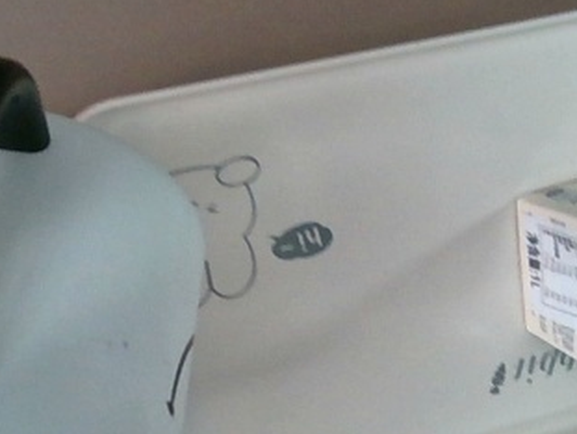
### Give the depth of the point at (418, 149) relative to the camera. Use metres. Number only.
0.330

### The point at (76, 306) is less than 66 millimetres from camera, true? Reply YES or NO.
NO

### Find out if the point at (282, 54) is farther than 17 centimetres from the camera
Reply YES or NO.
YES

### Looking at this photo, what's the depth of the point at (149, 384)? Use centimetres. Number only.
13.7

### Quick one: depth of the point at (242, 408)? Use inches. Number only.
13.3

